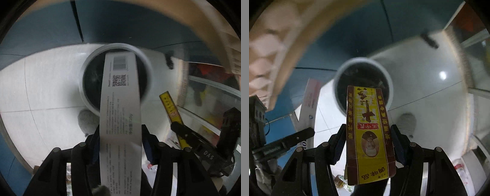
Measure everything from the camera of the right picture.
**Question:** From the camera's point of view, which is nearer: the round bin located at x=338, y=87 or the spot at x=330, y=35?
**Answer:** the spot at x=330, y=35

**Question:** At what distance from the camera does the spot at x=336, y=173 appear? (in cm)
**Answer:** Maybe 101.6 centimetres.

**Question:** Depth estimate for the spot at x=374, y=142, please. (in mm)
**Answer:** The depth is 100 millimetres.

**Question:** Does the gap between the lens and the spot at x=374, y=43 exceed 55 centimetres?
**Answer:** no

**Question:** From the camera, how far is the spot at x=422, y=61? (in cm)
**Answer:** The camera is 45.1 centimetres from the spot at x=422, y=61.

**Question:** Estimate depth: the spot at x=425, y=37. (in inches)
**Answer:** Maybe 15.5 inches.

